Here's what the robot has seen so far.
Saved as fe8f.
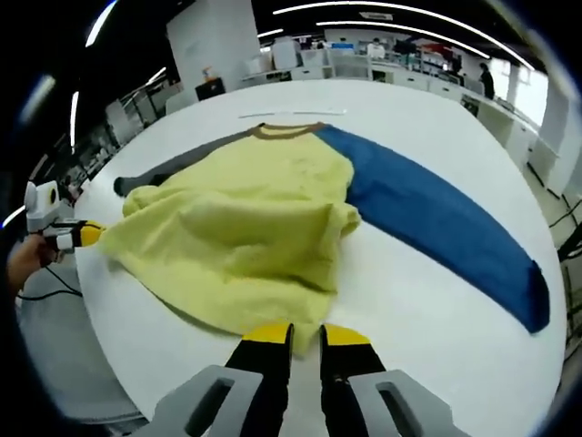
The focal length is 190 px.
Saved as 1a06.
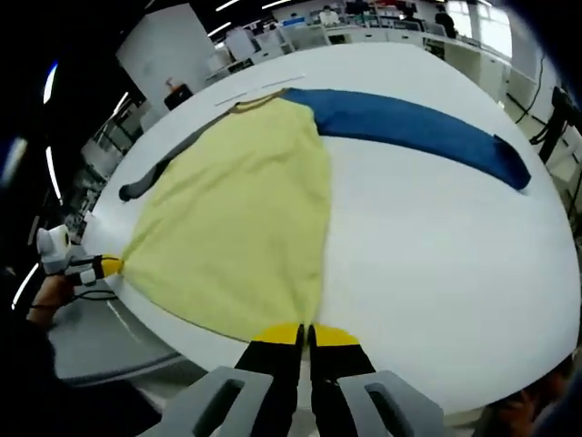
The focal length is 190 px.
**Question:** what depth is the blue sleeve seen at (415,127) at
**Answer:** 7.1 inches.

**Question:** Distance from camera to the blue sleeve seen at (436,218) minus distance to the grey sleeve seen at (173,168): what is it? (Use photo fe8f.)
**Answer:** -5.9 inches.

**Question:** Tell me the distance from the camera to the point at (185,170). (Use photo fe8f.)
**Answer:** 11.4 inches.

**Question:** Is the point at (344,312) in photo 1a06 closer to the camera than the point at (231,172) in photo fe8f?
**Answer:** Yes.

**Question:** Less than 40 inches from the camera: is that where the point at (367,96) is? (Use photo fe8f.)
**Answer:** Yes.

